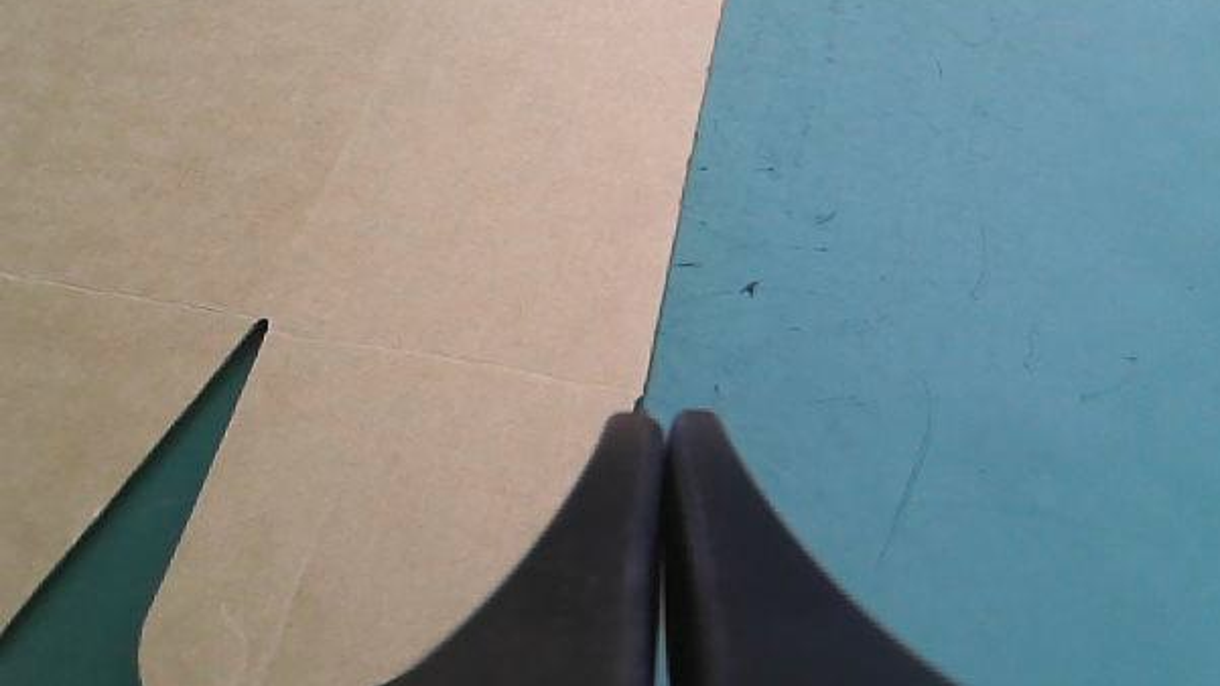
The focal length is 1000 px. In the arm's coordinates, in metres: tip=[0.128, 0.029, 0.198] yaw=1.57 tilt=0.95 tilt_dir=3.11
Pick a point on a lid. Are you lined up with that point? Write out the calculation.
Lid: pixel (407, 86)
Spot straight below the gripper: (620, 671)
Offset right in the picture ≈ -0.071 m
Offset up in the picture ≈ 0.166 m
Picture right, in the arm's axes = (cos(yaw), sin(yaw)) = (cos(1.57), sin(1.57)) = (0.001, 1.000)
Picture up, in the arm's axes = (-sin(yaw), cos(yaw)) = (-1.000, 0.001)
Move = offset right × picture right + offset up × picture up = -0.071 × (0.001, 1.000) + 0.166 × (-1.000, 0.001) = (-0.166, -0.071) m
Goal = tip + move = (0.128, 0.029) + (-0.166, -0.071) = (-0.038, -0.042) m
Distance to move = √((-0.166)² + (-0.071)²) = 0.181 m
Lined up (within 0.02 m)? 0.181 ≥ 0.02, so no
